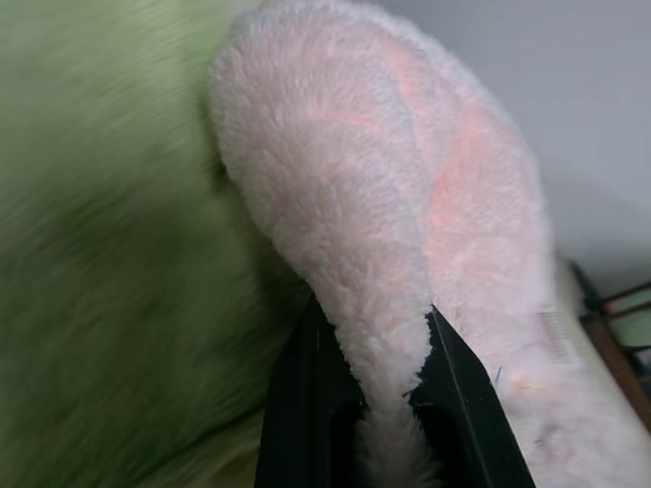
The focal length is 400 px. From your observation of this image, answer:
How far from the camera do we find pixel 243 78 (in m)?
0.084

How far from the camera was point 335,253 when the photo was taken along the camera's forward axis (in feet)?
0.210

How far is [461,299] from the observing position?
0.361 ft

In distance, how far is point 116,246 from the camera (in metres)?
0.081

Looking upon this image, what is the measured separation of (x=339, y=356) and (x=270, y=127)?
4.5cm

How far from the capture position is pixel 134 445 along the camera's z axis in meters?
0.073

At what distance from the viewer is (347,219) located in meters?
0.065

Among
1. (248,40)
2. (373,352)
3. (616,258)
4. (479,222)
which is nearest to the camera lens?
(373,352)

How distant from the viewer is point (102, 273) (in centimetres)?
7.9

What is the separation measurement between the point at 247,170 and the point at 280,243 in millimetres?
18

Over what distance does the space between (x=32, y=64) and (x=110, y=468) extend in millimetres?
83

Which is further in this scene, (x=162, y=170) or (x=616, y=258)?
(x=616, y=258)

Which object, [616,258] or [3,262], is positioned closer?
[3,262]

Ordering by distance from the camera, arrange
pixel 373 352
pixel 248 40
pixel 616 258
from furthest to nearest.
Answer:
pixel 616 258 → pixel 248 40 → pixel 373 352

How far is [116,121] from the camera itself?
3.46 inches

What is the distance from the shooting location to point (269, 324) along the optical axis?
9.0cm

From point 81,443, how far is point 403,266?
64mm

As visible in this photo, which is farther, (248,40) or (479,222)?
(479,222)

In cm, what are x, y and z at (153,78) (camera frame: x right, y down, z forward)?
(-4.0, -3.9, 9.2)

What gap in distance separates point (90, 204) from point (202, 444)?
53 millimetres

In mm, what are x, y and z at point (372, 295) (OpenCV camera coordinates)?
(7, 8, 63)

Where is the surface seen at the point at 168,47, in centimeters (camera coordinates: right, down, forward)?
(-3.8, -4.8, 9.5)
